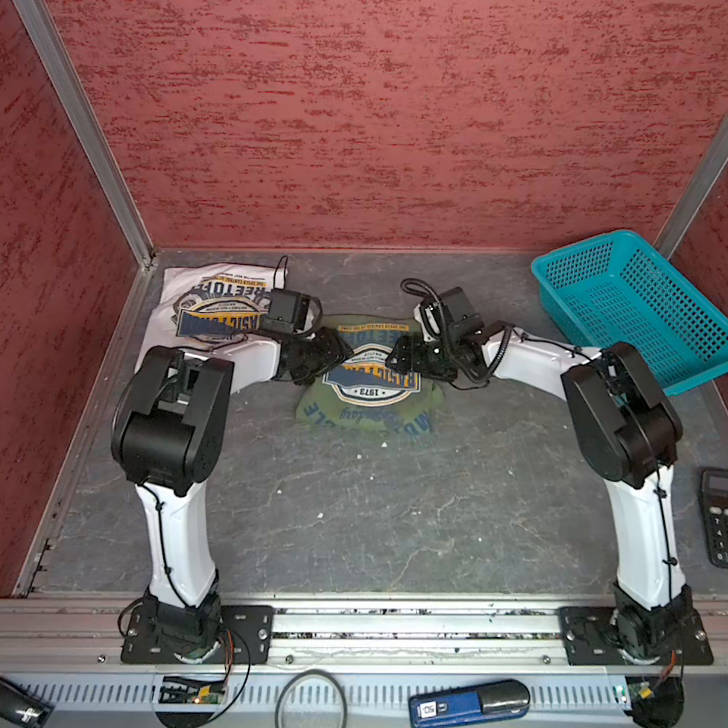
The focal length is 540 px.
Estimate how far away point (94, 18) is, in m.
0.875
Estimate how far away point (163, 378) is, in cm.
55.7
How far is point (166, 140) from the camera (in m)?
1.051
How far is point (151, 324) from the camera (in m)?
1.064
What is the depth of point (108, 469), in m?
0.910
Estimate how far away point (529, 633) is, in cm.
76.8
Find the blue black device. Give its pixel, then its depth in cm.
(492, 699), 66.1 cm
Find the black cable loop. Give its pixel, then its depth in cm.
(302, 672), 72.0 cm
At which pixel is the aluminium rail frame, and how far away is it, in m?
(7, 636), 0.765 m
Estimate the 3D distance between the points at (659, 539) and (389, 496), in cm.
40.9
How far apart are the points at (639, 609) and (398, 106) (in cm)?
85.3
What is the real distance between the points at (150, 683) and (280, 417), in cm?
41.2
